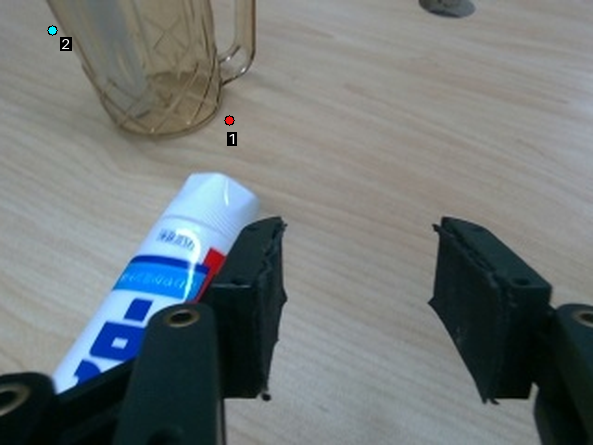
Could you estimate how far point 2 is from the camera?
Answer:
Approximately 31.9 centimeters.
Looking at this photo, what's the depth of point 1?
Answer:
Depth: 25.0 centimeters.
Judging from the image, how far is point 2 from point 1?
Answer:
I'd say 18.0 centimeters.
